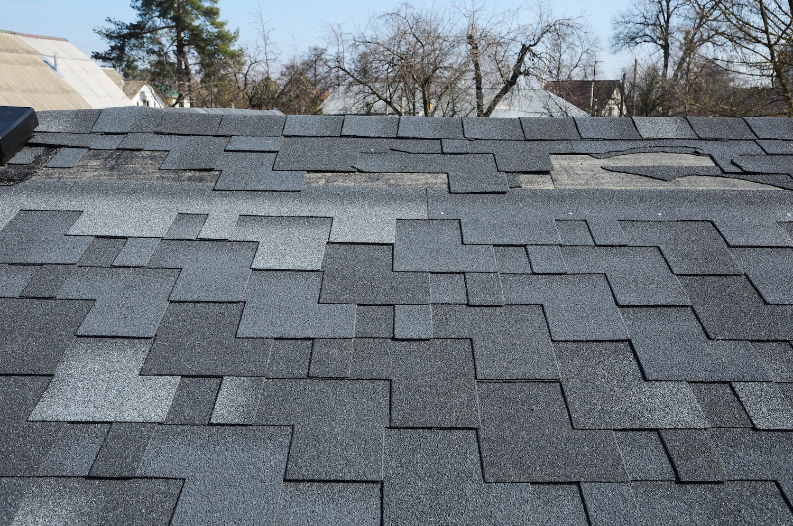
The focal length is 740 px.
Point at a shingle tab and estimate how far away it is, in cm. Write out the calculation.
Position in the image: (106, 384)
Edge pixels: (44, 392), (177, 381)
Size in pixels = sqrt((177 - 44)^2 + (392 - 381)^2) = 133 px
Actual size: about 26.0 cm
Depth = focal length * actual size / size in pixels = 740 * 26.0 / 133 = 144.7 cm
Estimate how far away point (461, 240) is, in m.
1.626
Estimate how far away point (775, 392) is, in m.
1.448
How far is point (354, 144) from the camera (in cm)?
184.8
